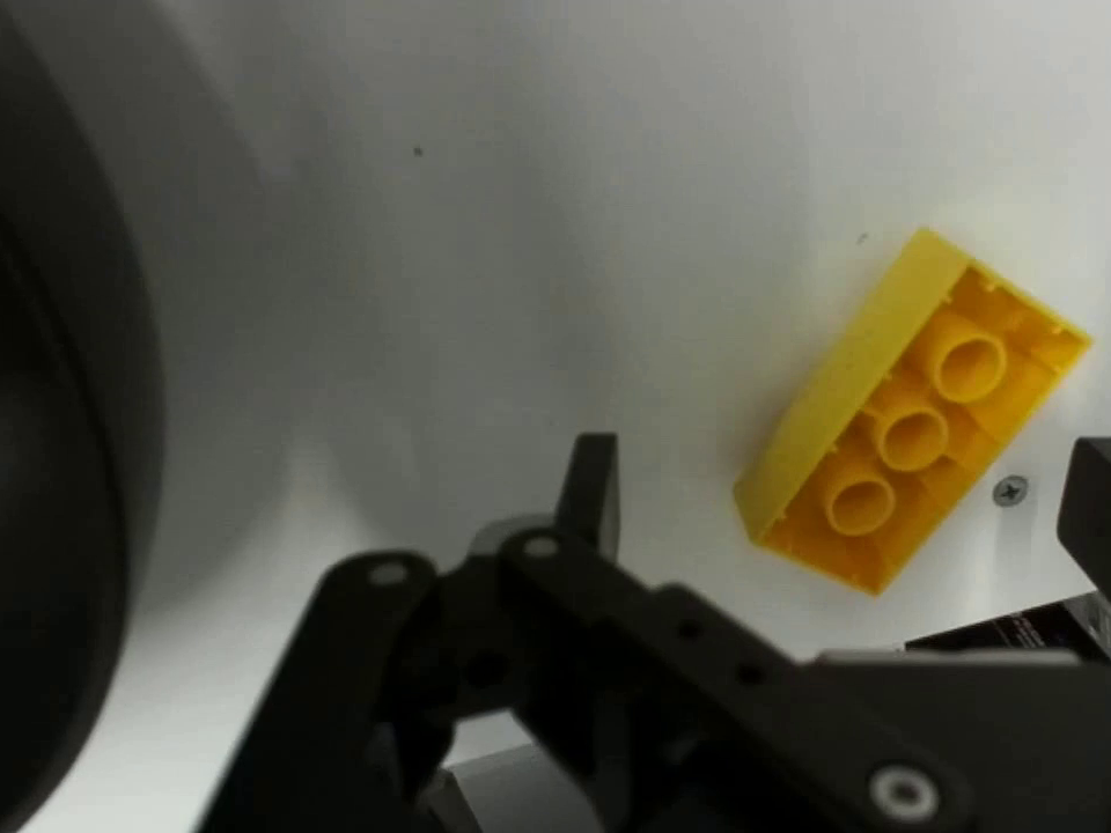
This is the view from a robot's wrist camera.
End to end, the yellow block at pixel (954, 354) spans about 6.8 cm.
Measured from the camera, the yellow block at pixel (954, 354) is 16.6 cm away.
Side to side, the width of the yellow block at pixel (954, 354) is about 3.9 cm.
